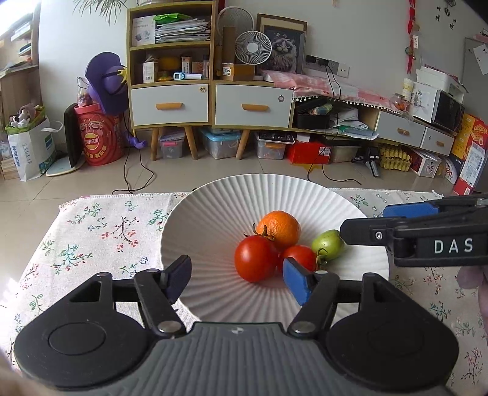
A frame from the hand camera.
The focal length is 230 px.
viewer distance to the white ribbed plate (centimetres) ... 21.9
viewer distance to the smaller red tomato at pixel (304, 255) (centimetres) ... 17.6
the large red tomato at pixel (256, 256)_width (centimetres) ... 3.7
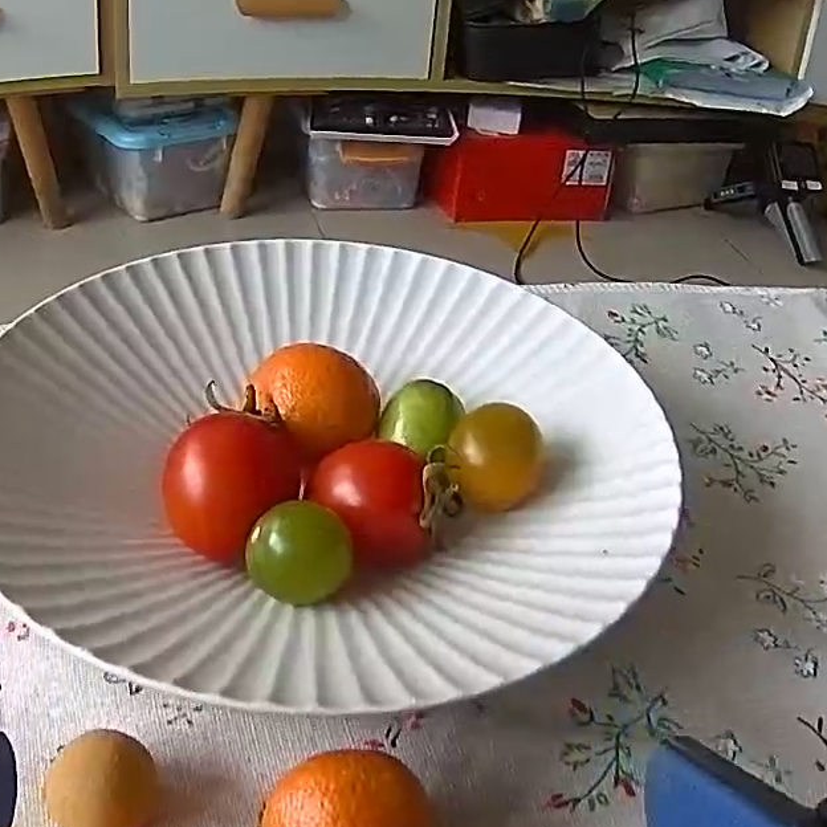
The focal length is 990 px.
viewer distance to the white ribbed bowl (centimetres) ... 28.5
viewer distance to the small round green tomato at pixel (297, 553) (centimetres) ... 24.5
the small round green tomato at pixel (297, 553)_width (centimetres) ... 2.7
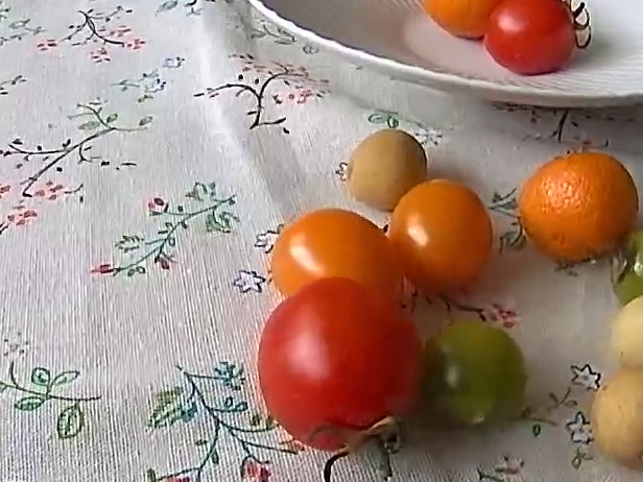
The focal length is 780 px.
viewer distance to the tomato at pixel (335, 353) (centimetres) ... 16.4
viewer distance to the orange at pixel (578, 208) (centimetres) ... 20.9
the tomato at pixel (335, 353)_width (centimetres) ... 3.7
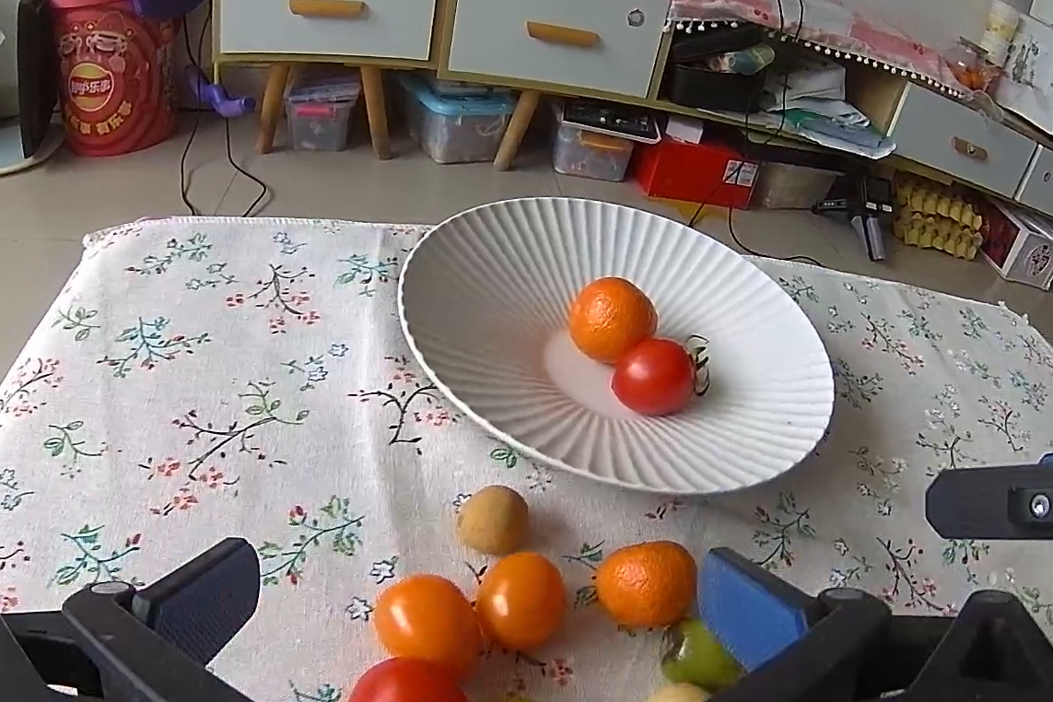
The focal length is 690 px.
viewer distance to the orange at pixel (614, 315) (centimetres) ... 30.7
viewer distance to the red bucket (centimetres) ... 102.3
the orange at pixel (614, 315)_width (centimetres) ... 4.0
